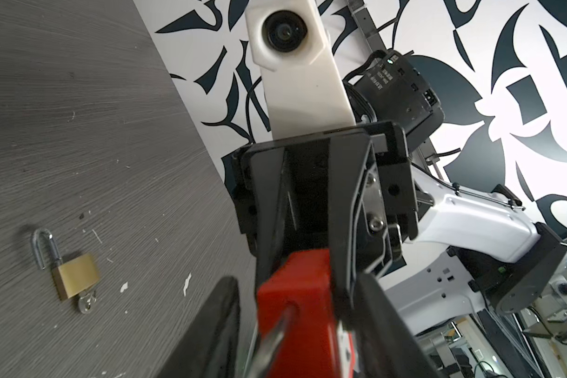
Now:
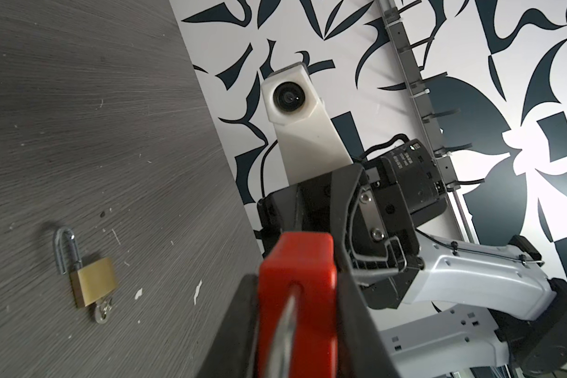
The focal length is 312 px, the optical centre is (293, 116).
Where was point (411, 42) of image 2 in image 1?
[377, 25]
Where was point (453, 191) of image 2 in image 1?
[433, 164]
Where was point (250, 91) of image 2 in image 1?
[229, 93]
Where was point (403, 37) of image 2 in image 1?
[369, 22]
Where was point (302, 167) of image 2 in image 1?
moved
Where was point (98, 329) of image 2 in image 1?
[84, 319]
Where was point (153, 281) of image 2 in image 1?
[138, 275]
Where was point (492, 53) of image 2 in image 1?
[456, 27]
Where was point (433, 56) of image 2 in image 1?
[400, 37]
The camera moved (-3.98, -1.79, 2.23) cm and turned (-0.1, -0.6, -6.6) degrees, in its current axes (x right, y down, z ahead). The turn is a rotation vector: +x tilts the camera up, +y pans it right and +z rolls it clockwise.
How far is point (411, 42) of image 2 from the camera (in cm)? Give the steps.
Same point in image 1: (377, 25)
Lens distortion: small, but non-square pixels can throw off triangulation
Depth by eye ≈ 70.6 cm
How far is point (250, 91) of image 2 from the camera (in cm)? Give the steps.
Same point in image 1: (229, 93)
Lens distortion: small
Without the rotation = (229, 93) rotated by (0.1, 0.6, 6.6) degrees = (235, 85)
Disparity in x = 235 − 250 = -15 px
Pixels from centre = 235 − 293 = -58 px
Depth = (focal length × move right − pixels from centre × move ahead) / disparity = (312 × (-3.98) − (-58) × 2.23) / (-15) = (-1241.76 − (-129.34)) / (-15) = -1112.42 / (-15) = 74.2 cm
